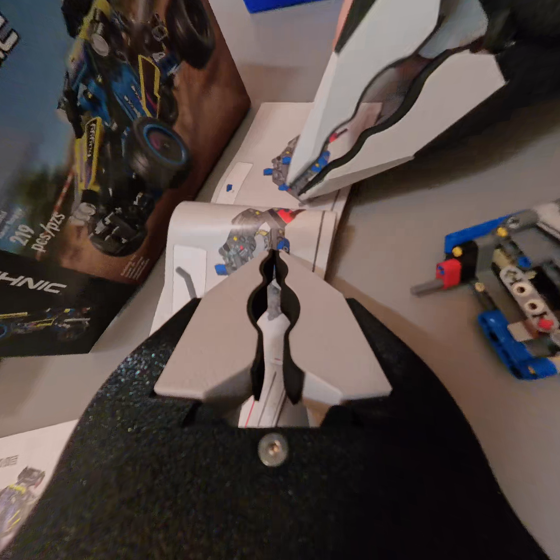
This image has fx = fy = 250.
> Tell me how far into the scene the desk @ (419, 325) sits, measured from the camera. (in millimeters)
145 mm
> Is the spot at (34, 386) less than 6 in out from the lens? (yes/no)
No
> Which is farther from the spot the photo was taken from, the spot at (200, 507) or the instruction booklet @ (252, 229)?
The instruction booklet @ (252, 229)
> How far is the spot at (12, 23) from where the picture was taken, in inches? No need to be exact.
4 in
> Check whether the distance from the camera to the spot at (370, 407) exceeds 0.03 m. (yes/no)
Yes
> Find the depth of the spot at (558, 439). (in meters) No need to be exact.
0.12 m
